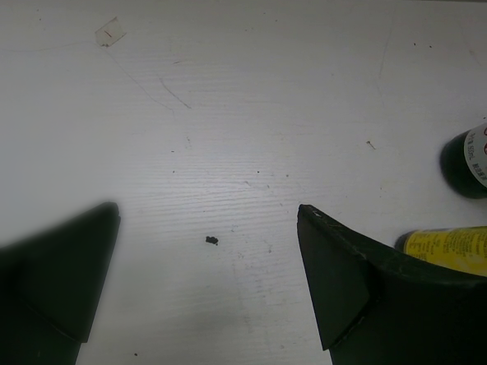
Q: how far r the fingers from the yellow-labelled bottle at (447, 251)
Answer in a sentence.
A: Measured at the fingertips, my distance to the yellow-labelled bottle at (447, 251) is 188 mm.
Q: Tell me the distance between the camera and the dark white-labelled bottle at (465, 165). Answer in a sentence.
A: From the lens, the dark white-labelled bottle at (465, 165) is about 280 mm away.
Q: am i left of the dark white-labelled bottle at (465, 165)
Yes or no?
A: yes
